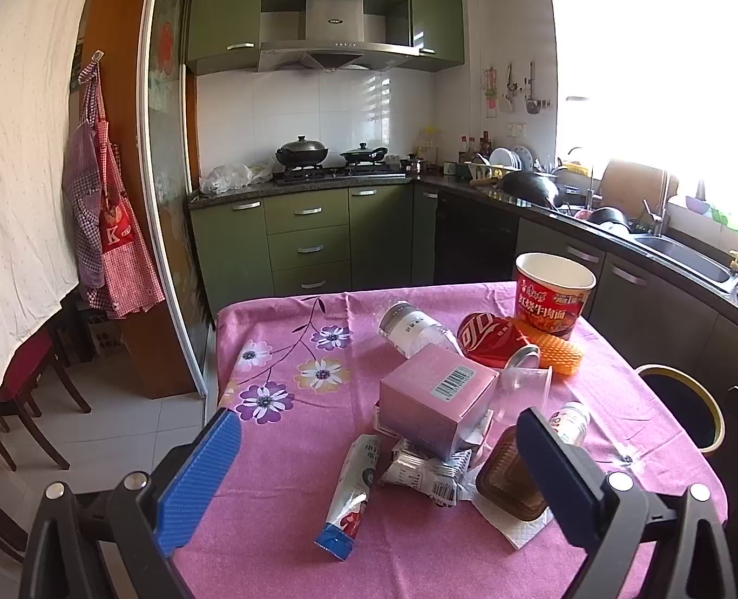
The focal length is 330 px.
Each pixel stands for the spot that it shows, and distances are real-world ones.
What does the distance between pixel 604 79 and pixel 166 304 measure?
2205 mm

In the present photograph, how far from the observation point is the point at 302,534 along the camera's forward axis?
0.722ft

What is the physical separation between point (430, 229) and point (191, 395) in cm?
149.1

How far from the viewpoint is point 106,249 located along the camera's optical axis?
0.89 metres

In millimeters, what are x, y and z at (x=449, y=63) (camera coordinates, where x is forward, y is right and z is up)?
(1780, 528, 1609)

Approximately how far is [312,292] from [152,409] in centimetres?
110.6

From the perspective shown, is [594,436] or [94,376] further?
[94,376]

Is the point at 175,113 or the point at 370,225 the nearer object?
the point at 175,113

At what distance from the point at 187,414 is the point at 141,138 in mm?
1131

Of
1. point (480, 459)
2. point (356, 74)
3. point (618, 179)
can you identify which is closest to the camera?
point (480, 459)

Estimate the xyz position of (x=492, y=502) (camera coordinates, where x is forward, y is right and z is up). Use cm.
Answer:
(23.6, 10.7, -17.6)

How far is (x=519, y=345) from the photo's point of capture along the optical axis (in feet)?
1.19

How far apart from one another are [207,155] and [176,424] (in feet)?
5.34

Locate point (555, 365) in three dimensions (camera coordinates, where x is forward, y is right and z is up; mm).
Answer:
(384, 247, -85)

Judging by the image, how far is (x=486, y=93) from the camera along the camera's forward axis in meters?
1.74

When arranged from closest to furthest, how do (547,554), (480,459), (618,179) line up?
(547,554), (480,459), (618,179)

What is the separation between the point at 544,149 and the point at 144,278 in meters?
1.96

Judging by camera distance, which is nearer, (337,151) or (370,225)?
(370,225)

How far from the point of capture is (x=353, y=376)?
410mm

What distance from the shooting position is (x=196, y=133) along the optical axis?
5.728 ft

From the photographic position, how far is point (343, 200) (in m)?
1.77

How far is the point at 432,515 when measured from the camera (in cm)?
23.4

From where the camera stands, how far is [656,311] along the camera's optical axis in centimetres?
63.9
